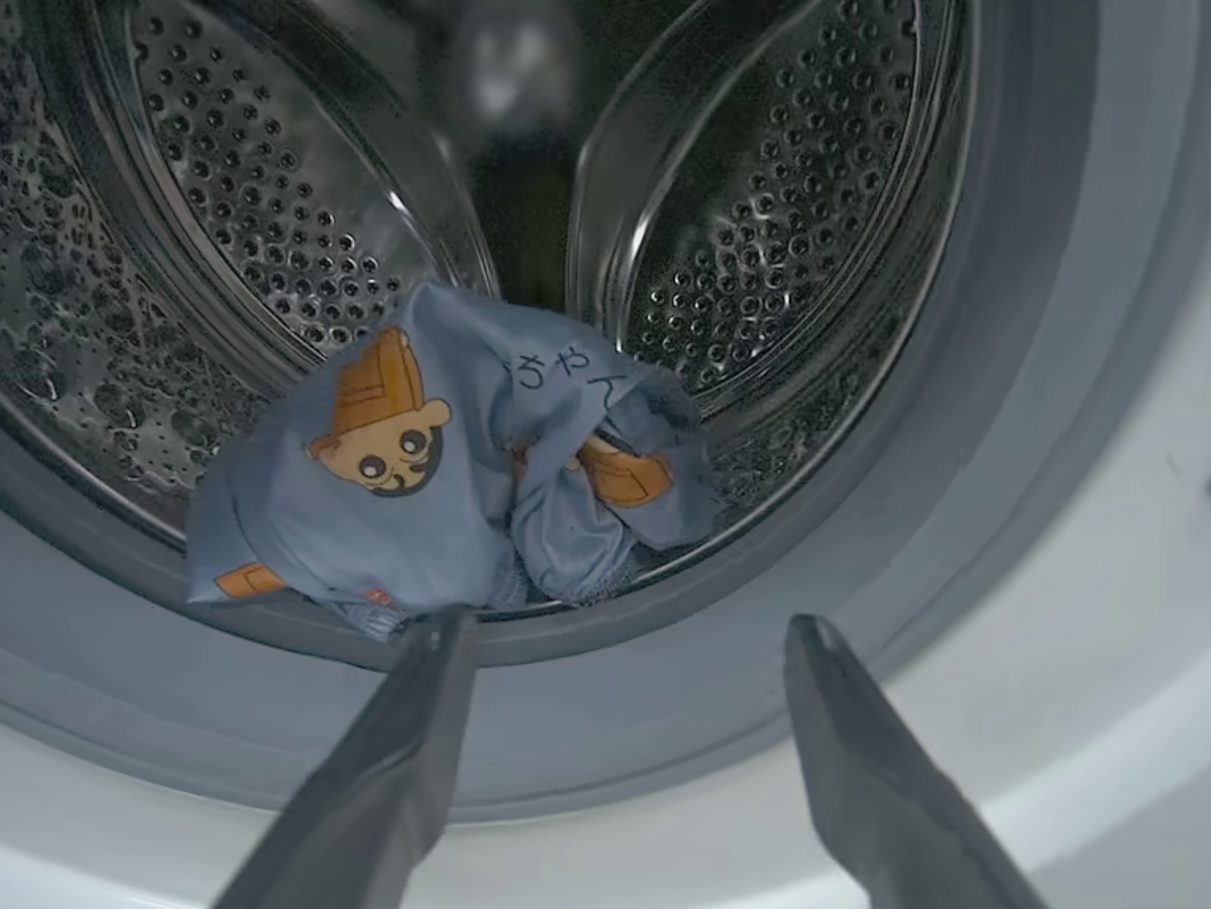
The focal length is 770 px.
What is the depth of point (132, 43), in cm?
40.3
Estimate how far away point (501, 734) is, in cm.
23.0
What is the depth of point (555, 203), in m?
0.455
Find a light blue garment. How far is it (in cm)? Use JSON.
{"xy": [367, 500], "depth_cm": 23.6}
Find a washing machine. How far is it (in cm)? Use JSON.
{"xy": [1140, 294], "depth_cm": 13.4}
